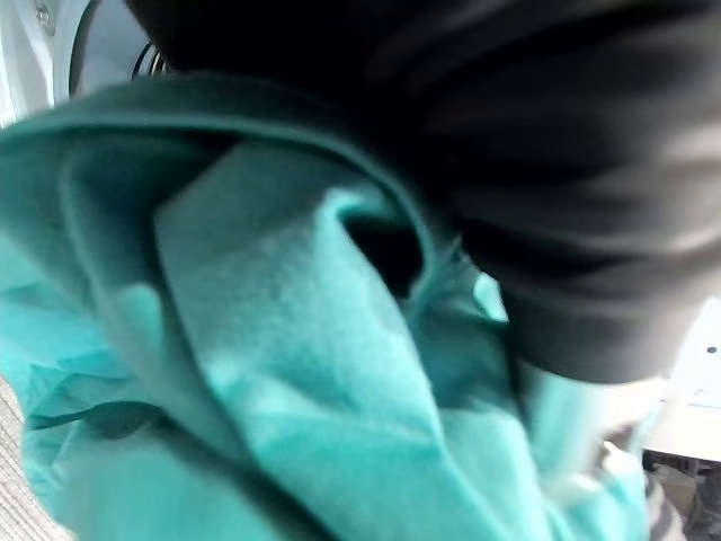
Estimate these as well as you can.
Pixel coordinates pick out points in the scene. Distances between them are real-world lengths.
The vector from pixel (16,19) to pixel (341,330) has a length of 36.0 cm.
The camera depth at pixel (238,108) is 6.2 cm.
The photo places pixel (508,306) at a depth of 7.2 cm.
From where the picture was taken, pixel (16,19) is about 23.9 cm away.
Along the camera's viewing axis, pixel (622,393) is 7.2 cm out.
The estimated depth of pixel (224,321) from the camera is 6.4 cm.
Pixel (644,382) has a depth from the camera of 7.1 cm.
